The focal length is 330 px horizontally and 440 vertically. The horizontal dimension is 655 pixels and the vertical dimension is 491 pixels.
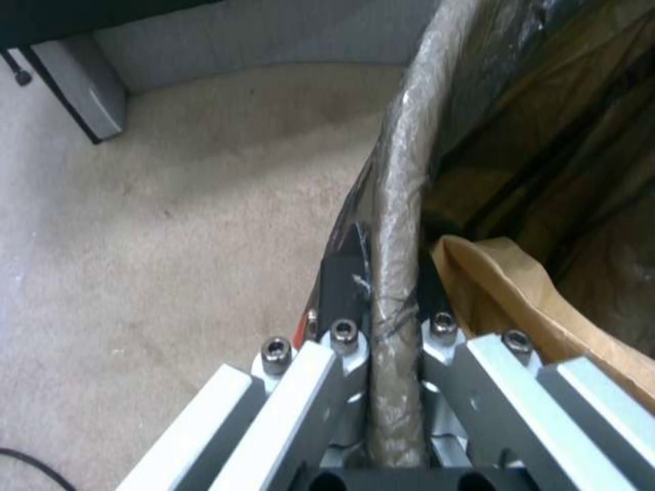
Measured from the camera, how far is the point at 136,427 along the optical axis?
418 mm

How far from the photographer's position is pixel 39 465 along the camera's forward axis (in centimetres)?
41.5

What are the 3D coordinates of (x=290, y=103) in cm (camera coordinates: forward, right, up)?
(62.5, -6.9, 20.2)

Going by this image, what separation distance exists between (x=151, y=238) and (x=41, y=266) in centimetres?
18.6

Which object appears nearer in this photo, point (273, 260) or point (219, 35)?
point (273, 260)

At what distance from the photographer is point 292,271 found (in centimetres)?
48.3

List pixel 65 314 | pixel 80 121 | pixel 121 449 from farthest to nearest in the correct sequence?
pixel 80 121 → pixel 65 314 → pixel 121 449

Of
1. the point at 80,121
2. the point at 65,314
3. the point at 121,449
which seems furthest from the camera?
the point at 80,121

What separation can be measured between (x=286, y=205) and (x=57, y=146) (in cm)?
48.1

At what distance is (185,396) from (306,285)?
0.193 m

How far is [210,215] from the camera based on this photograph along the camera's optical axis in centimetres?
53.8

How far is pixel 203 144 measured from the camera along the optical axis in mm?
607

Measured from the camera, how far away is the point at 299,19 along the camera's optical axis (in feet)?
1.952

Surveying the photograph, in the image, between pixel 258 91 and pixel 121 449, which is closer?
pixel 121 449

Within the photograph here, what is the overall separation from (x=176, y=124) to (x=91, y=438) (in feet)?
1.379

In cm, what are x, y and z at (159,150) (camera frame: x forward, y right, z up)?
(61.2, -31.2, 13.4)

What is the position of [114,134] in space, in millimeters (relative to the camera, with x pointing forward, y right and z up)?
(619, -400, 159)

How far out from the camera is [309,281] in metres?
0.477

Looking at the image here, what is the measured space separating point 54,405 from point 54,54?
0.390 m

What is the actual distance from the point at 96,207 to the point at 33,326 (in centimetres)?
16.7

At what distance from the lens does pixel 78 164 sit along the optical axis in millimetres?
616

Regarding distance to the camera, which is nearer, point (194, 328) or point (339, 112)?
point (194, 328)

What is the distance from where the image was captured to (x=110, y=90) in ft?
1.976
